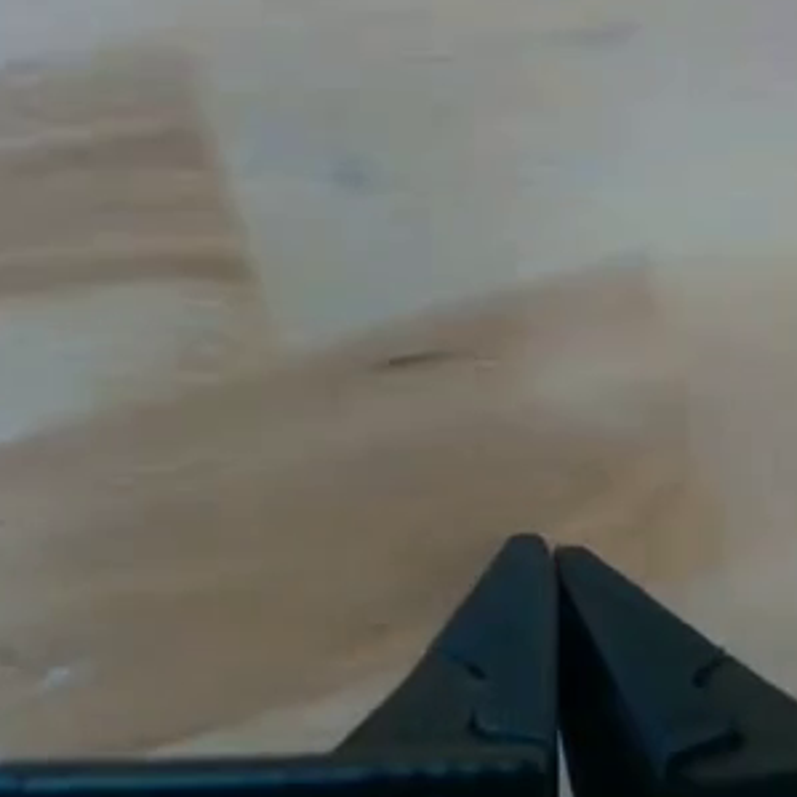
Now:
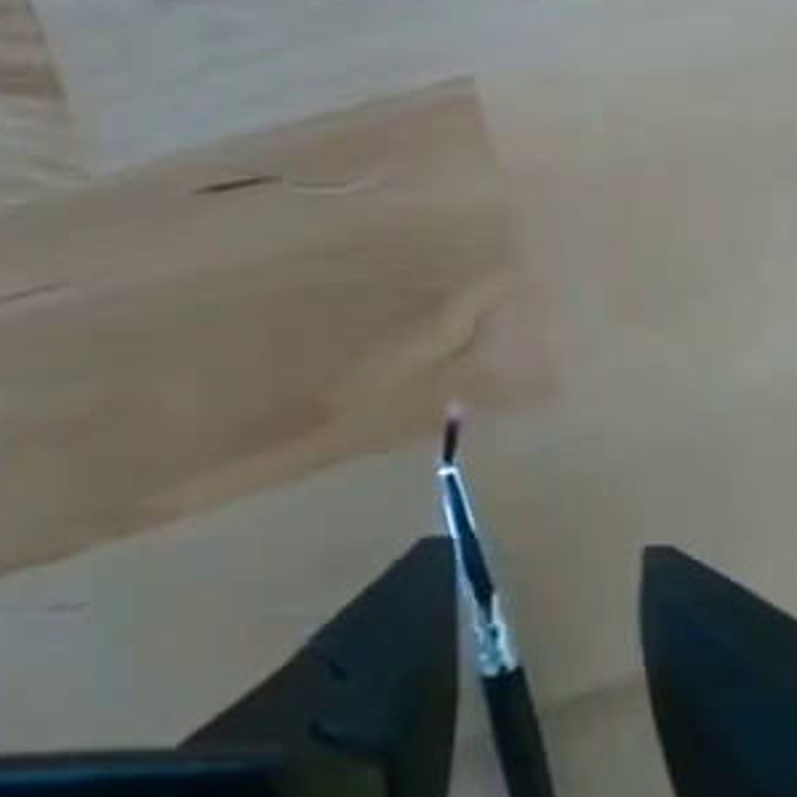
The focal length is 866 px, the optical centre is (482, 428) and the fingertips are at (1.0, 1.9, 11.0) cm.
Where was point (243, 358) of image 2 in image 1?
[406, 533]
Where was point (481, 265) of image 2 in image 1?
[646, 444]
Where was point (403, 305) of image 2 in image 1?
[566, 482]
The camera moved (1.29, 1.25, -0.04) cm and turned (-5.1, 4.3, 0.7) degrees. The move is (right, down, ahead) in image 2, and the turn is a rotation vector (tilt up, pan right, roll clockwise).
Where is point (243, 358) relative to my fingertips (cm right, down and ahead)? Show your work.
In image 1: (406, 533)
Lens distortion: small
Without the rotation = (406, 533) rotated by (5.1, -4.3, -0.7) degrees = (341, 457)
Parallax in y = 457 − 358 = 99 px
Pixels from centre = 457 − 428 = 29 px
Depth = (focal length × move down − pixels from centre × move ahead) ÷ parallax = (866 × 1.25 − 29 × (-0.04)) ÷ 99 = (1082.5 − (-1.16)) ÷ 99 = 1083.66 ÷ 99 = 10.9 cm
Right of the camera = (x − centre x) × depth ÷ focal length = (243 − 482) × 10.9 ÷ 866 = -3.0 cm
Down from the camera = (y − centre y) × depth ÷ focal length = (358 − 428) × 10.9 ÷ 866 = -0.9 cm
Offset = (right, down, depth) − fingertips = (-3.0, -0.9, 10.9) − (1.0, 1.9, 11.0) = (-4.0, -2.8, -0.1) cm
Would closing now pinch that exact spot? no
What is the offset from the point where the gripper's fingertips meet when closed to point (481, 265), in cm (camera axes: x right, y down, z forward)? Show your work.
In image 1: (646, 444)
Lens distortion: small
Without the rotation = (646, 444) rotated by (5.1, -4.3, -0.7) degrees = (579, 365)
Parallax in y = 365 − 265 = 100 px
Pixels from centre = 365 − 428 = -63 px
Depth = (focal length × move down − pixels from centre × move ahead) ÷ parallax = (866 × 1.25 − (-63) × (-0.04)) ÷ 100 = (1082.5 − 2.52) ÷ 100 = 1079.98 ÷ 100 = 10.8 cm
Right of the camera = (x − centre x) × depth ÷ focal length = (481 − 482) × 10.8 ÷ 866 = 0.0 cm
Down from the camera = (y − centre y) × depth ÷ focal length = (265 − 428) × 10.8 ÷ 866 = -2.0 cm
Offset = (right, down, depth) − fingertips = (0.0, -2.0, 10.8) − (1.0, 1.9, 11.0) = (-1.0, -3.9, -0.2) cm
Would closing now pinch that exact spot? no
